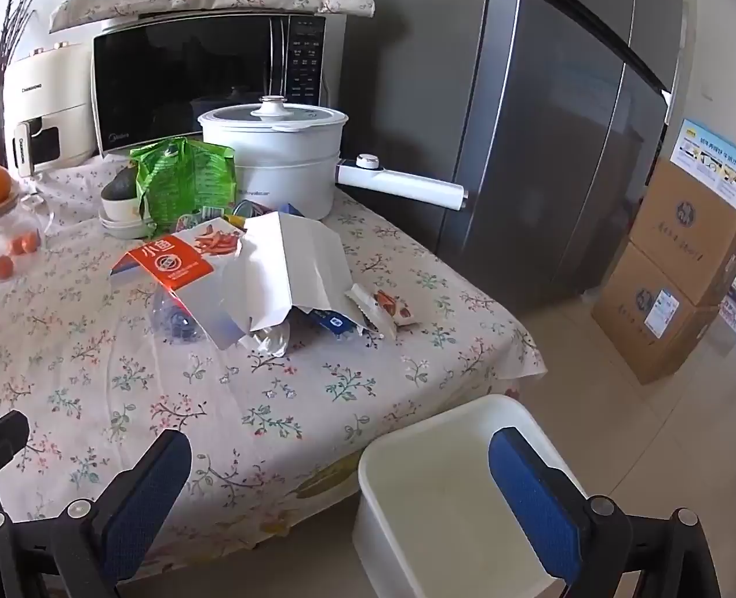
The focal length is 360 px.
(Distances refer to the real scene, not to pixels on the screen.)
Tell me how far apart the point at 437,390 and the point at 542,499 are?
0.934ft

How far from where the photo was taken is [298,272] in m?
0.33

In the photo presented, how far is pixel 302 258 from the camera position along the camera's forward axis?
0.34 m

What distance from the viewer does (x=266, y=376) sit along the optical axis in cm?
31.8

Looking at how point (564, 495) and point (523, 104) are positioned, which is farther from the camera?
point (523, 104)

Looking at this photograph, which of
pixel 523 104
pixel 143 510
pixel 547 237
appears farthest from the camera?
pixel 547 237

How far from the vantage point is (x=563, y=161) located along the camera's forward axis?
633 mm

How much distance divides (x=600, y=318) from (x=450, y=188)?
84.1 cm

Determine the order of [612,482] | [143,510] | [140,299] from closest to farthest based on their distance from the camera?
1. [143,510]
2. [140,299]
3. [612,482]

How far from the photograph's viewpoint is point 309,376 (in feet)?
1.06

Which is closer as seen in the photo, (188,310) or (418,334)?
(188,310)

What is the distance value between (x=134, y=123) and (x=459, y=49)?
0.60 meters

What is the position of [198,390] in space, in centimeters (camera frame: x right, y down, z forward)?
(-15.5, 8.2, 29.3)

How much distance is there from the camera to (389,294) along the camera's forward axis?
1.464ft

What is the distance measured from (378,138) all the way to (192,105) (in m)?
0.44

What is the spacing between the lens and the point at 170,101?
0.52 meters

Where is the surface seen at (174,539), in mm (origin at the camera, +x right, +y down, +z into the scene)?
(-159, 198, 215)

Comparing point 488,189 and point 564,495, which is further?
point 488,189

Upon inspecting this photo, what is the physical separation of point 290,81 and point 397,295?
1.609 feet

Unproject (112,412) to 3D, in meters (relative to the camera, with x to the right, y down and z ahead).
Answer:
(-0.233, 0.100, 0.253)

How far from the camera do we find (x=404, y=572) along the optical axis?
0.23 m

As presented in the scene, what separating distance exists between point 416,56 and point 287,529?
83.0 cm

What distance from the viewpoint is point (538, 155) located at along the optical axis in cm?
58.4
